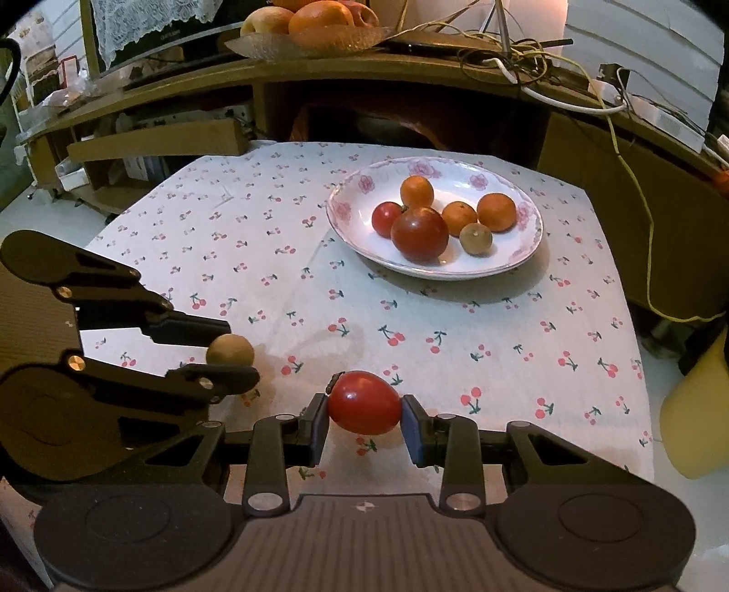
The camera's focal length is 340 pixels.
**Question:** Is the distance from the camera to the spot at (324, 492) greater than the distance to the spot at (242, 306)? Yes or no?
**Answer:** No

**Question:** Depth reading at the spot at (609, 364)? I need it in millimetres.
**Answer:** 191

**Question:** In terms of distance to the camera, which is greater: the spot at (236, 109) or the spot at (576, 196)?
**Answer:** spot at (236, 109)

**Question:** What is the depth value of the spot at (495, 86)? I need it in millimetres.
**Answer:** 305

**Question:** How far off is the spot at (112, 134) from whoever took this picture? I need it in millimetres.
**Answer:** 496

**Question:** Compute the norm of the vector from the spot at (112, 134) to the spot at (242, 306). I need it in millimetres.
**Answer:** 664

